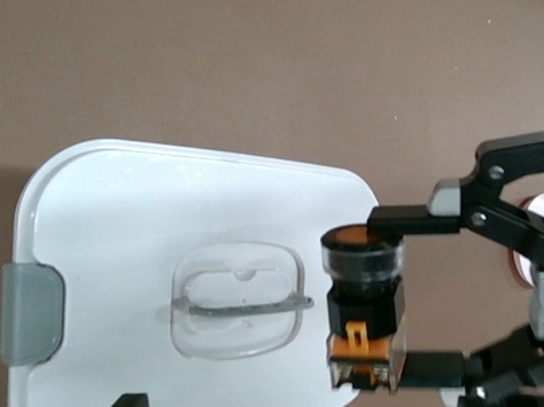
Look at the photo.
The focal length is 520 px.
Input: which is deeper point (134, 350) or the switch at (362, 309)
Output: point (134, 350)
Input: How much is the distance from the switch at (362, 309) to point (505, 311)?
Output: 79.7 cm
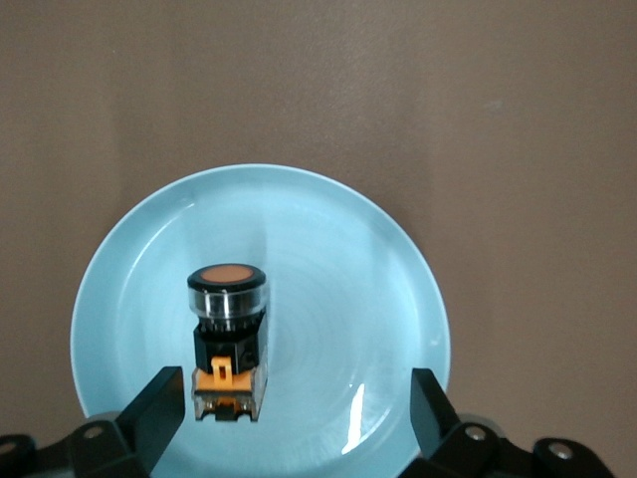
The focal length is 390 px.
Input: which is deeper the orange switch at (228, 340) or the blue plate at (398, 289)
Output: the blue plate
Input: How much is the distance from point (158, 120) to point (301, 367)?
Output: 14.9 cm
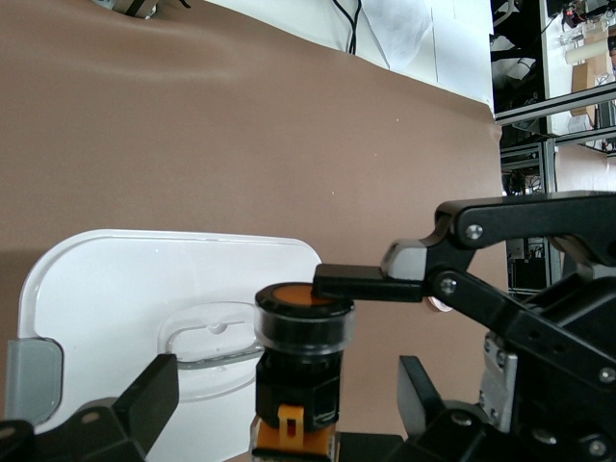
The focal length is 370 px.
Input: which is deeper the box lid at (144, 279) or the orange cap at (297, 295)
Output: the box lid
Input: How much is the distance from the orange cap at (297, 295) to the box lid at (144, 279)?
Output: 24.3 cm
